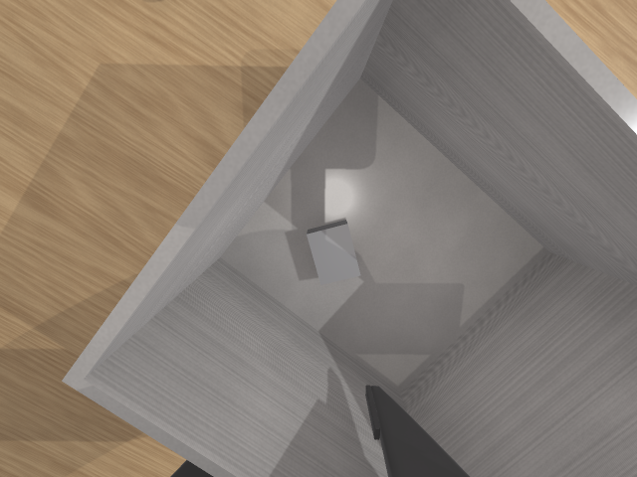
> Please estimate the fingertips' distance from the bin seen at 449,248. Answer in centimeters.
I estimate 8.3 cm.
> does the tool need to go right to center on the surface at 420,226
yes
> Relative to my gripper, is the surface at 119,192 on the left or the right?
From what I can see, left.
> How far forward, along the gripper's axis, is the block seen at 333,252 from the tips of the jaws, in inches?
Approx. 1.1 in.
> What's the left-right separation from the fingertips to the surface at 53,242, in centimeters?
My estimate is 12.8 cm to the left.
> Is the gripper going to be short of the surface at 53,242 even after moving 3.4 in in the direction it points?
no
